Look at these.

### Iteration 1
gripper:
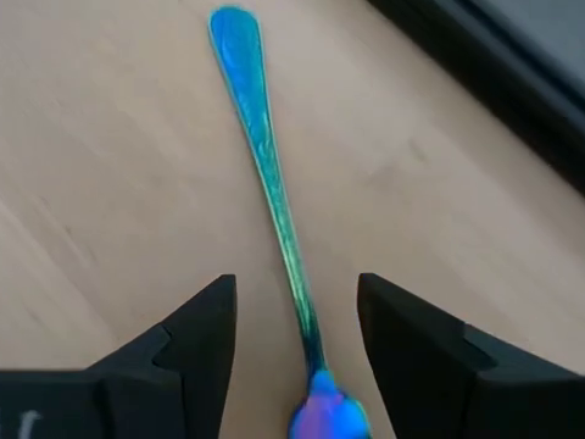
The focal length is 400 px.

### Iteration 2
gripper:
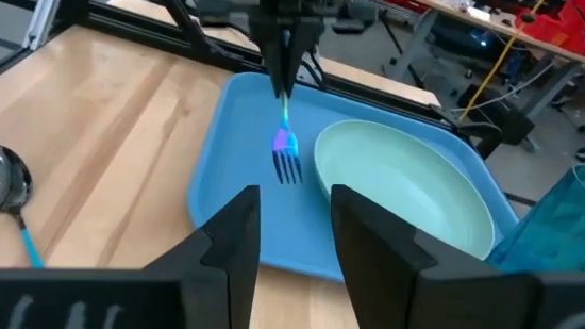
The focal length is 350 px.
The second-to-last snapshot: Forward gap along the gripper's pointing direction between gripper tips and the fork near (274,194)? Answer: 0.8 inches.
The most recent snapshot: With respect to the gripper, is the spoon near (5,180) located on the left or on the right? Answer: Left.
